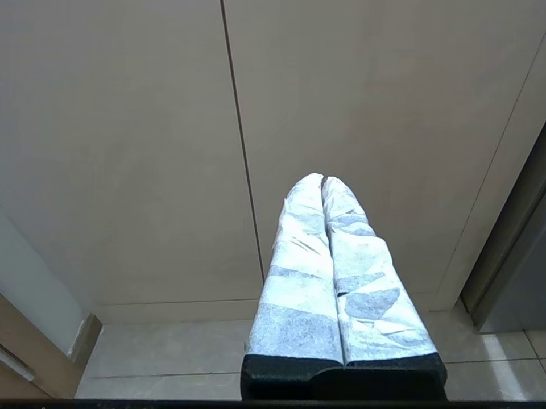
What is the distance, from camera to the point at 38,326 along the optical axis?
91.5 centimetres

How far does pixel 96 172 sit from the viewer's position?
0.734m

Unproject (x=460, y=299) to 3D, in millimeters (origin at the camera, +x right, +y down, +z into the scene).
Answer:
(579, 292, 1135)

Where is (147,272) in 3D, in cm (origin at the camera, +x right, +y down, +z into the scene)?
(-31.9, 17.4, 97.0)

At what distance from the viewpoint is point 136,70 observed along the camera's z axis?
59.2 cm

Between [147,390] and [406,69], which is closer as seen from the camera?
[406,69]

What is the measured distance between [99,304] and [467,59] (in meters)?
1.066

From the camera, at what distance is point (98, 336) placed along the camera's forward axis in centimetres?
114.2

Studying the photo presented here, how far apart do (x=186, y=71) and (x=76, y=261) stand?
586 mm

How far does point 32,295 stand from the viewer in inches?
35.18

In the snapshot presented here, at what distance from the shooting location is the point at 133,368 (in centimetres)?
107.0

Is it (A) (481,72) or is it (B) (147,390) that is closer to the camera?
(A) (481,72)

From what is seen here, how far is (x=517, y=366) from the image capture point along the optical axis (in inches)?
38.81

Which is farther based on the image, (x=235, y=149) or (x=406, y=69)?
(x=235, y=149)

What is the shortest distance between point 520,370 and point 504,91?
30.91 inches

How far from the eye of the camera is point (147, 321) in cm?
114.6

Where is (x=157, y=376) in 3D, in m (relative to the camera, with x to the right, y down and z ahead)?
(-0.320, 0.476, 1.049)

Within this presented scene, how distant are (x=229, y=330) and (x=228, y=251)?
34.2 cm

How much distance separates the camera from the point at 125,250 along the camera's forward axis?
35.53 inches

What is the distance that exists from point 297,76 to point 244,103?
0.099 m

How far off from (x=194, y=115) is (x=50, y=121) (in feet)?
0.797

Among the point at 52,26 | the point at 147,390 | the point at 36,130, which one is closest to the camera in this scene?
the point at 52,26

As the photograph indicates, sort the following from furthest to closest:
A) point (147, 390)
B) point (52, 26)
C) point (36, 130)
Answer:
point (147, 390), point (36, 130), point (52, 26)
